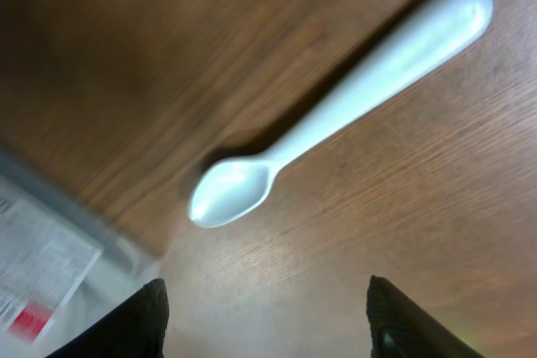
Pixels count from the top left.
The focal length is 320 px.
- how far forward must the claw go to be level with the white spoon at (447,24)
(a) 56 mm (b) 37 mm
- (a) 56 mm
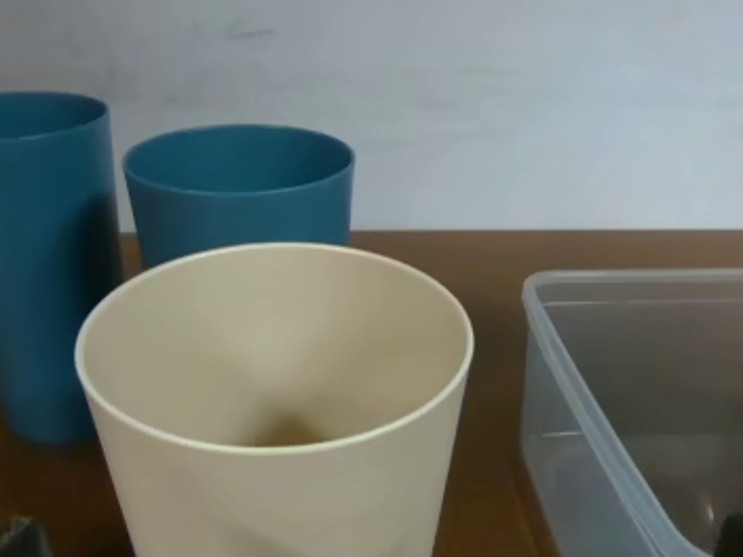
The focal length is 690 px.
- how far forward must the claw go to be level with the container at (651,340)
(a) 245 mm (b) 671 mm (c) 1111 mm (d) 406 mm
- (a) 245 mm
